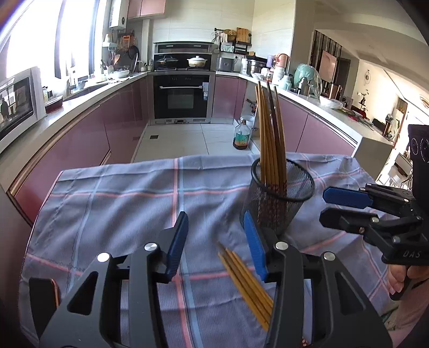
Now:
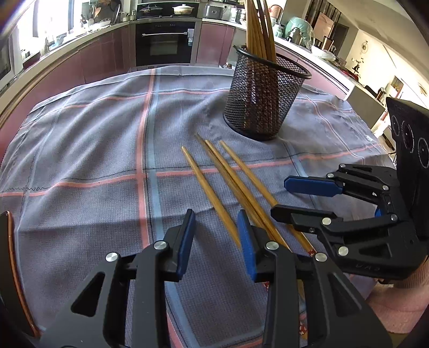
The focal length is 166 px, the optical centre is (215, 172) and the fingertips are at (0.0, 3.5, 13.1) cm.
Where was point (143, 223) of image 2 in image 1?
[182, 311]
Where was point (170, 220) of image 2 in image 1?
[201, 309]
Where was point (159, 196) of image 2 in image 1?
[192, 293]
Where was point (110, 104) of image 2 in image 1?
[141, 201]
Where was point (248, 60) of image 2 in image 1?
[261, 190]
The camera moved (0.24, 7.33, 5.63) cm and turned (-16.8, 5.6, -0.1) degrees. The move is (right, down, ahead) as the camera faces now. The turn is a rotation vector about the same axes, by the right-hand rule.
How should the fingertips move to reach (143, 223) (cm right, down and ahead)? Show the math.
Match in image 1: (182, 311)
Lens distortion: too large to triangulate
Depth ≈ 11.5 cm
Right of the camera ≈ -5.6 cm
Down from the camera ≈ 3.9 cm
From the fingertips = (right, down, depth) − fingertips = (-5.6, 3.9, 11.5) − (0.0, 3.5, 13.1) = (-5.6, 0.4, -1.6) cm
Between the fingers? no
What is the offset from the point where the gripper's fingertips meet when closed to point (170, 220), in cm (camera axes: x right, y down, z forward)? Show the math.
Match in image 1: (201, 309)
Lens distortion: too large to triangulate
Depth ≈ 12.2 cm
Right of the camera ≈ -3.5 cm
Down from the camera ≈ 3.7 cm
From the fingertips = (right, down, depth) − fingertips = (-3.5, 3.7, 12.2) − (0.0, 3.5, 13.1) = (-3.5, 0.2, -0.9) cm
Between the fingers? maybe
